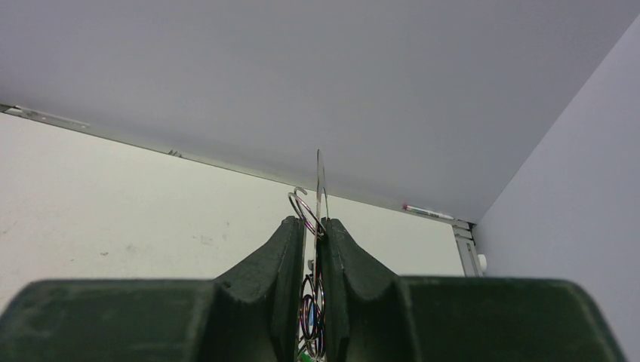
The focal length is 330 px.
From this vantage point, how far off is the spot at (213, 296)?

Around 1.4 inches.

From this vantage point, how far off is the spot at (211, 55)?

Around 25.2 inches.

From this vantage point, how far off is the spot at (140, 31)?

Around 24.6 inches.

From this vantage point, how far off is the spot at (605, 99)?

Around 20.9 inches.

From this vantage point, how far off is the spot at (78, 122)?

Around 30.7 inches.

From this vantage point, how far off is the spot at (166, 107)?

Around 28.6 inches.

